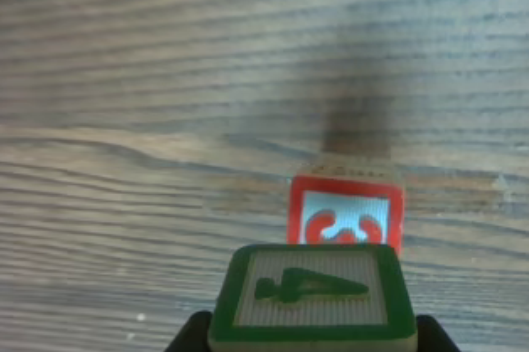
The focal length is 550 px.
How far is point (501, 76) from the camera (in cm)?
22.3
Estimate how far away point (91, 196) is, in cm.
24.4
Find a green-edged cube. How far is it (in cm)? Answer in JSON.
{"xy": [310, 295], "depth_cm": 8.5}
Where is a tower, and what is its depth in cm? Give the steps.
Location: (344, 218)
Opposite edges: (289, 196), (403, 208)
Size in the image = √((403 - 289)² + (208 - 196)²) = 115 px
True size ≈ 3.0 cm
Distance from the camera = focal length × true size / size in the image = 550 × 3.0 / 115 = 14.3 cm
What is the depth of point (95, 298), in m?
0.25
